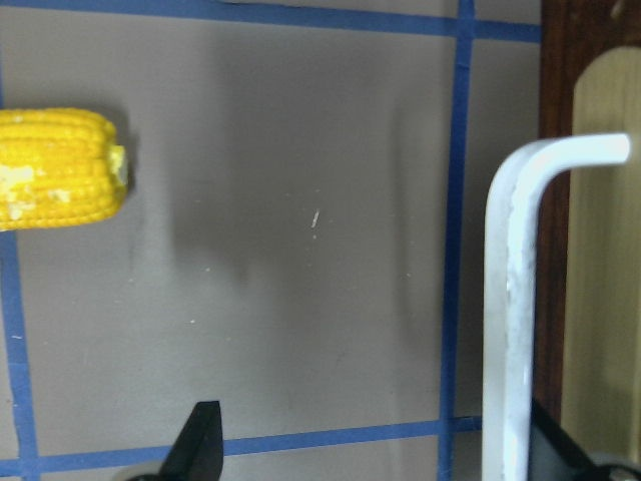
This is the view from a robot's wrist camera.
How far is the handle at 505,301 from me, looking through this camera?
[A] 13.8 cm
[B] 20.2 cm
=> [A]
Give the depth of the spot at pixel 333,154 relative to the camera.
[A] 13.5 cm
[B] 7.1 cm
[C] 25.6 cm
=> [C]
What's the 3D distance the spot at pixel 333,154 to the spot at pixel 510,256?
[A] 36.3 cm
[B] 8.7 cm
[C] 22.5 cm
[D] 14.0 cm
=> [D]
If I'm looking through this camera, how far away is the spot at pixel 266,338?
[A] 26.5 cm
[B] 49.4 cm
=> [A]
